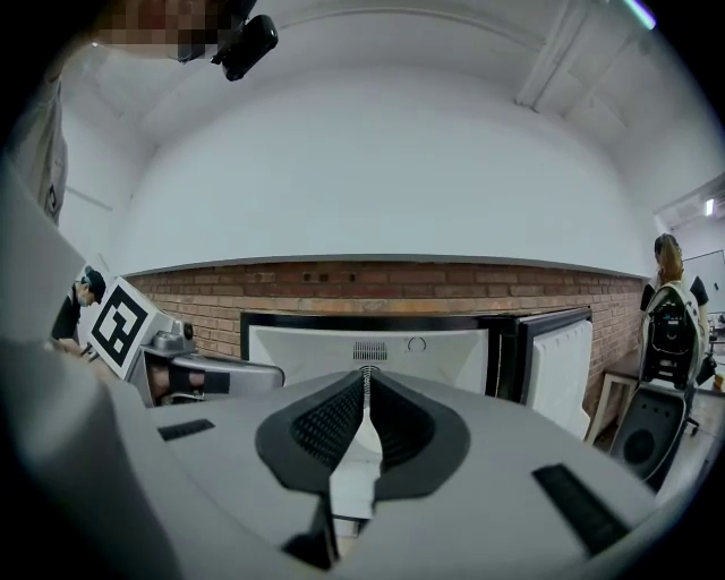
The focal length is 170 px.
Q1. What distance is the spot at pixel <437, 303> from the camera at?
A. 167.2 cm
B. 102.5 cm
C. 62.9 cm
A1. C

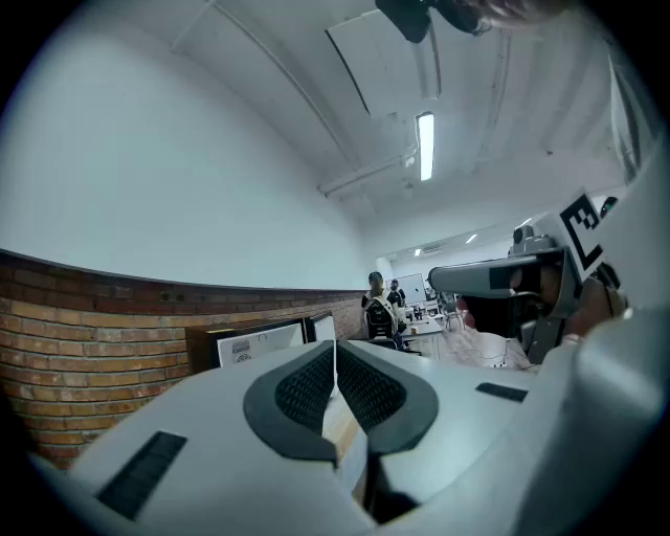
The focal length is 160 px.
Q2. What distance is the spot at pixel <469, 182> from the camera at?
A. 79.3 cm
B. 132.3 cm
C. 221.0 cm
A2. C

